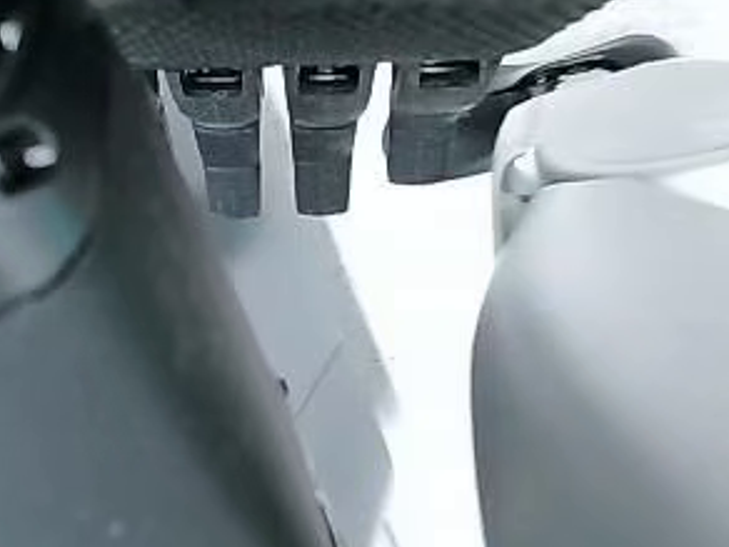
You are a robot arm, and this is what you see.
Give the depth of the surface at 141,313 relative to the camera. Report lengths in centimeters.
6.5 centimeters
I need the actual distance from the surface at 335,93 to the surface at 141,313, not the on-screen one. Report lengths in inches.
2.9 inches
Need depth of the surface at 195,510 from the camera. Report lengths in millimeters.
79 millimeters
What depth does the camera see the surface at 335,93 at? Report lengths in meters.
0.130 meters
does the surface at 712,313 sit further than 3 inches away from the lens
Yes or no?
yes
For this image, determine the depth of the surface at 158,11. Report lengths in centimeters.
7.0 centimeters
